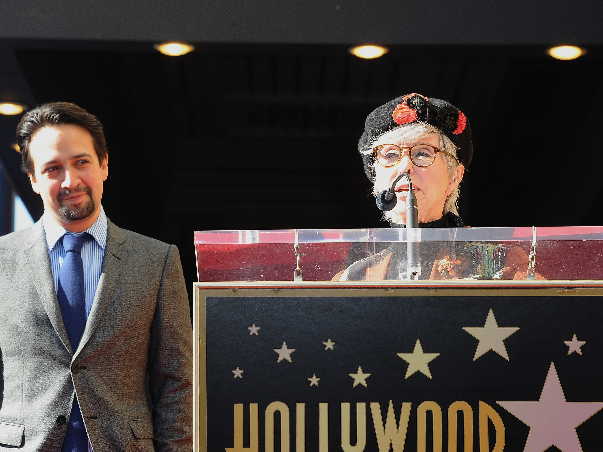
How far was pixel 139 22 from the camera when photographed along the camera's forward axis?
23.5 ft

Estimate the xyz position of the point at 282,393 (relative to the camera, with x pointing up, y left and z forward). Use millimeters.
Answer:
(-225, 25, 2162)

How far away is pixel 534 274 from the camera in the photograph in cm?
225

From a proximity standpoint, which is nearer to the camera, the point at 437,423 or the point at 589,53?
the point at 437,423

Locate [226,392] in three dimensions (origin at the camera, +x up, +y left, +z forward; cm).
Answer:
(-22, 10, 216)

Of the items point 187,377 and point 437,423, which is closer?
point 437,423

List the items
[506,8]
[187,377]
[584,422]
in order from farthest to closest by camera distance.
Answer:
[506,8]
[187,377]
[584,422]

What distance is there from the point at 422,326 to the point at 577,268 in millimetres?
252

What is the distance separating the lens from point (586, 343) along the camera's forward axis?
7.06ft

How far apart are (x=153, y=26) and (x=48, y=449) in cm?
365

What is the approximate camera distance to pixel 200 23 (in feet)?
23.5

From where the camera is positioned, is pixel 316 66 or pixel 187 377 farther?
pixel 316 66

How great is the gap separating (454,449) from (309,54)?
523 centimetres

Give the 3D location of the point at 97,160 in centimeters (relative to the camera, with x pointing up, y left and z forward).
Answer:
(18, 56, 441)

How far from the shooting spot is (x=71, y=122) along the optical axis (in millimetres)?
4389

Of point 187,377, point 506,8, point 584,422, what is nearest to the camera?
point 584,422

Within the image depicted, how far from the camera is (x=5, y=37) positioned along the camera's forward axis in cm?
706

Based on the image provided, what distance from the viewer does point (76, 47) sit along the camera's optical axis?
23.4 ft

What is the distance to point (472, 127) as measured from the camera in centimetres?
718

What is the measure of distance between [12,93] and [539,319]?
531 centimetres

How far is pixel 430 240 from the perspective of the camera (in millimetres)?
2231

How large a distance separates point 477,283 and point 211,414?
0.40 meters

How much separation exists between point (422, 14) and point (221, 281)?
5014 mm
